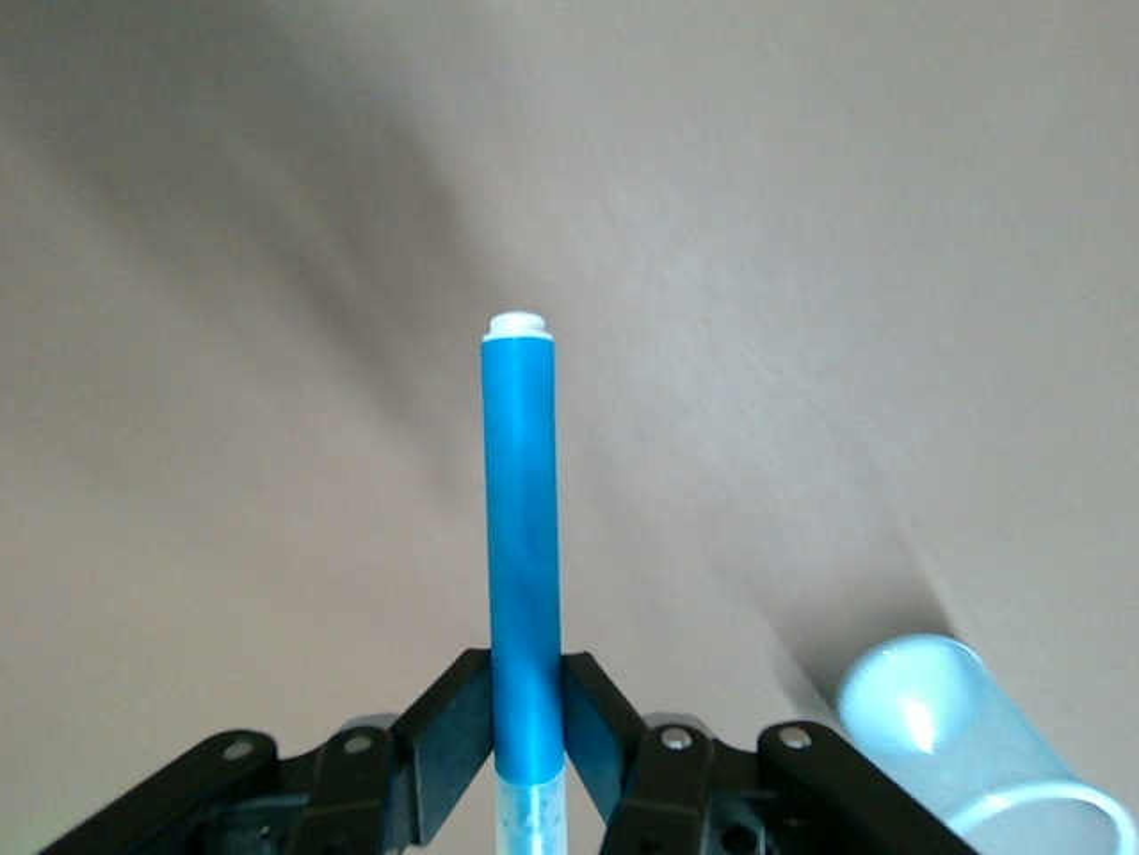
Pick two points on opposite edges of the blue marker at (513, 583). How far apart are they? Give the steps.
True size ≈ 1.4 cm
Opposite edges: (489, 584), (557, 582)
Apparent size = √((557 - 489)² + (584 - 582)²) = 68 px
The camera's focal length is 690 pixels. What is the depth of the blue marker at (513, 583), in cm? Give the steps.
Depth = focal length · true size / apparent size = 690 · 1.4 / 68 = 14.2 cm
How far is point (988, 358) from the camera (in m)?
0.297
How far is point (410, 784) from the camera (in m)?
0.107
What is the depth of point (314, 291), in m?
0.269
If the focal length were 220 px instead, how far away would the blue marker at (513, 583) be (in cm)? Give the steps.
Depth = focal length · true size / apparent size = 220 · 1.4 / 68 = 4.5 cm
